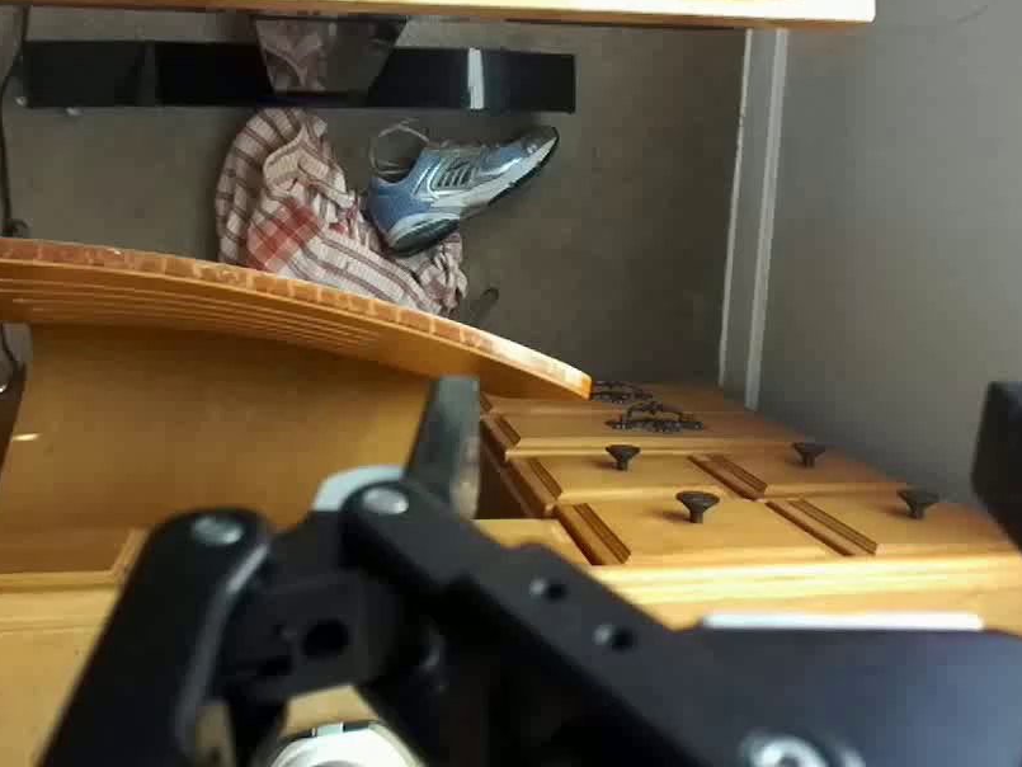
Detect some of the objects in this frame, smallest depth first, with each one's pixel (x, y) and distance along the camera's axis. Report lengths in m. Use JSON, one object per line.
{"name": "wooden drawer cabinet", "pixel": [645, 531], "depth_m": 0.645}
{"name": "wooden drawer cabinet", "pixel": [881, 523], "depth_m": 0.688}
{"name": "wooden drawer cabinet", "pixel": [541, 483], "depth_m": 0.778}
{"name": "wooden drawer cabinet", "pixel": [803, 469], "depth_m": 0.855}
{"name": "wooden drawer cabinet", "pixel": [589, 431], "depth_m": 0.959}
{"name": "black flat bar", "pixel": [56, 74], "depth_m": 1.120}
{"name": "red plaid cloth", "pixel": [285, 206], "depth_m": 1.158}
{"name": "blue running shoe", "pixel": [447, 183], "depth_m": 1.227}

